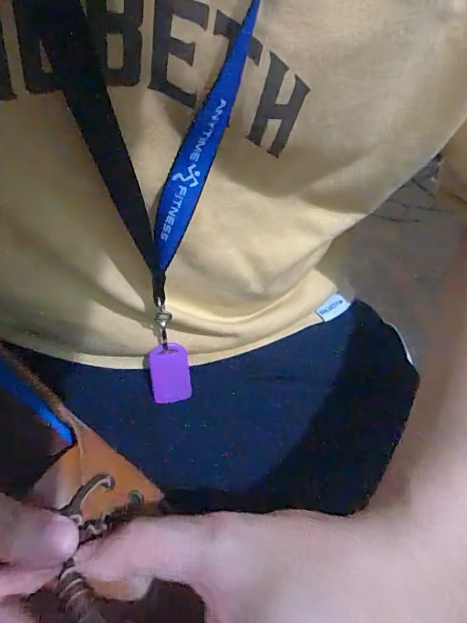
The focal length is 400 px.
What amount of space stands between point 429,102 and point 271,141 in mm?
78

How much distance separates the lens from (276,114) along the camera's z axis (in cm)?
18.1

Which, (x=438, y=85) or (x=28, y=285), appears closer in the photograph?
(x=438, y=85)

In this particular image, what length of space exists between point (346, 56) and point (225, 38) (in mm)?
53

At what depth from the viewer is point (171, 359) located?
0.30m

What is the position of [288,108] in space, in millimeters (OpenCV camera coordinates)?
(26, -97, 178)

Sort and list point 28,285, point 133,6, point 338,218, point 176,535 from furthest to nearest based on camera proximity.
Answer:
point 338,218 > point 28,285 > point 176,535 > point 133,6

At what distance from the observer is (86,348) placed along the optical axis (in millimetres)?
295

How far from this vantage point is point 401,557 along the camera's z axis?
0.578ft

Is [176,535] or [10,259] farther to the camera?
[10,259]

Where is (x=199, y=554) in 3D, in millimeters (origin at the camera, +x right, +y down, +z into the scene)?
(-15, 89, 169)

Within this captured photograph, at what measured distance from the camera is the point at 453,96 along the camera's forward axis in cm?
18.8

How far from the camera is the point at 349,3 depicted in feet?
0.47

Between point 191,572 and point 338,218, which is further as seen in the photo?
point 338,218

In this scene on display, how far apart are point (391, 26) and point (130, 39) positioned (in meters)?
0.11

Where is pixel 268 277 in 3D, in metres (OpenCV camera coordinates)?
(0.023, -0.028, 0.287)

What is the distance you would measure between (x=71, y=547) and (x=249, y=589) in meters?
0.08

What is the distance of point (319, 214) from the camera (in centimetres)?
26.6

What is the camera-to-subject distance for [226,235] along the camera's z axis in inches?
10.03

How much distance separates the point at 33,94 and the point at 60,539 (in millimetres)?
195

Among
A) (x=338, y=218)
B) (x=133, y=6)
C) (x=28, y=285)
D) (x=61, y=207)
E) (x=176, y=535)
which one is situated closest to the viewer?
(x=133, y=6)

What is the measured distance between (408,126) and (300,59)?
0.08 m

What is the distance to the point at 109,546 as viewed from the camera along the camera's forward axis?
0.590 ft
